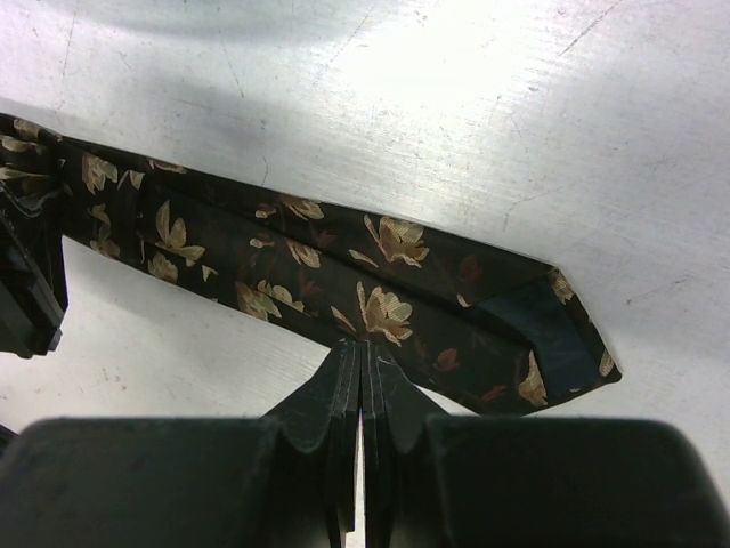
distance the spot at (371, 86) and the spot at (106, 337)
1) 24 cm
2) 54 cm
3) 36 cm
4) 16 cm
1) 24 cm
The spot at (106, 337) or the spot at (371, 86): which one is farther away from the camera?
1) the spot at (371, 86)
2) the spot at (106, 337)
2) the spot at (106, 337)
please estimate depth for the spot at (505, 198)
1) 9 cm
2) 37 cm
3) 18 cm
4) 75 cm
3) 18 cm
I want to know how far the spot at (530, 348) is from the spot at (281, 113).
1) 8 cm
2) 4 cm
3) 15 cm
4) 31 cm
3) 15 cm
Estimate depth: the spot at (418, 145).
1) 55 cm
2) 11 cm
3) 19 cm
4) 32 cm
3) 19 cm
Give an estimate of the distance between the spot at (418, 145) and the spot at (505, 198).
4 cm
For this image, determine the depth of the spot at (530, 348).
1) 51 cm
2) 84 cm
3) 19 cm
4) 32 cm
3) 19 cm
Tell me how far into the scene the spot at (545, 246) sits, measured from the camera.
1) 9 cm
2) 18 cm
2) 18 cm
